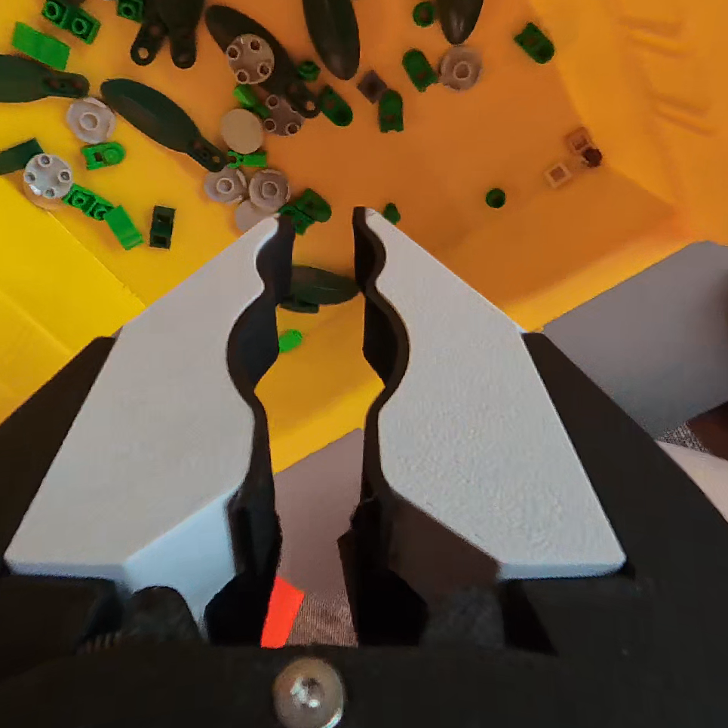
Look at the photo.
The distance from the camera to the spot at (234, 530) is 7.4 cm.
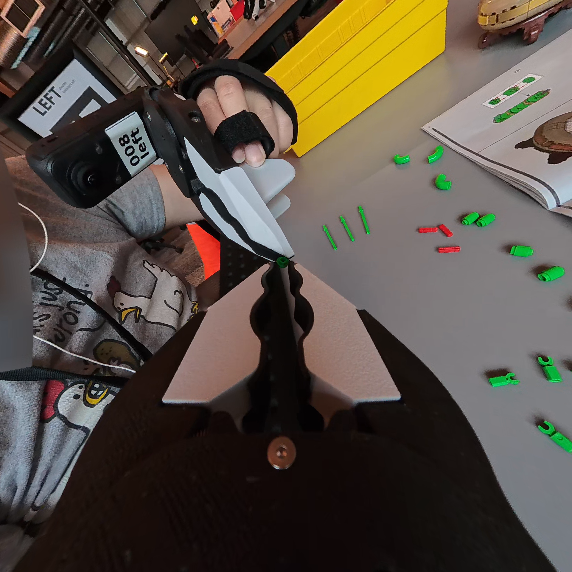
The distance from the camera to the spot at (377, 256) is 25.4 cm.
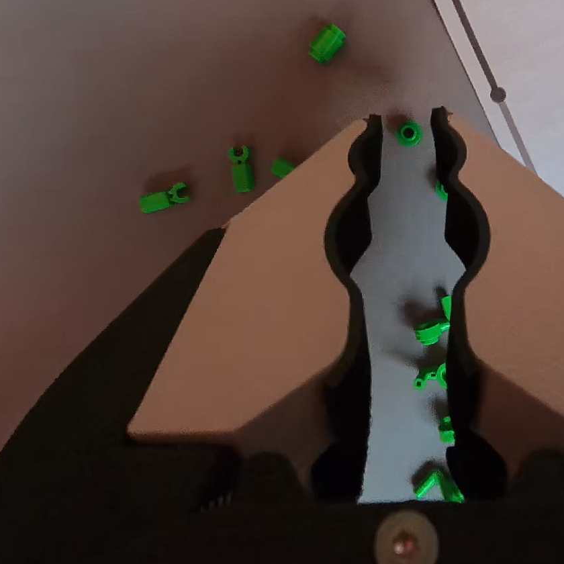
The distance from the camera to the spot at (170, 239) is 18.0 cm.
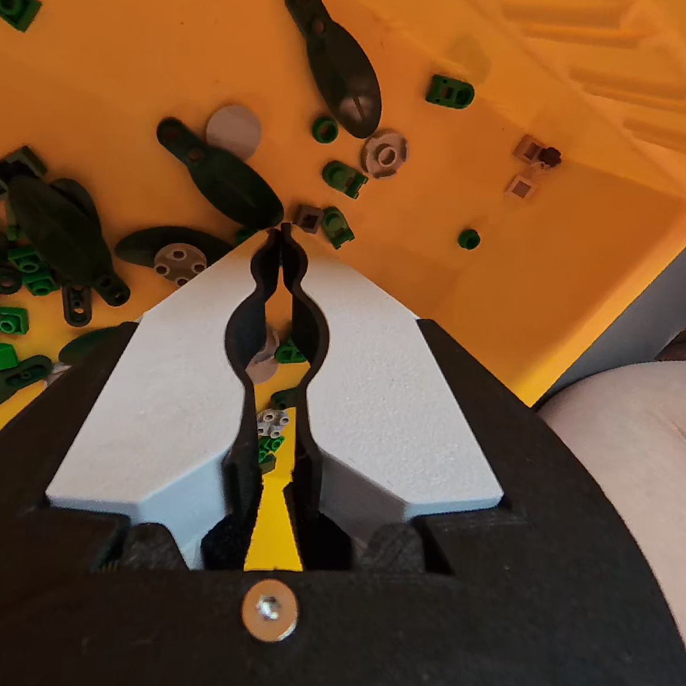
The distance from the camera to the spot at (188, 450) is 7.2 cm.
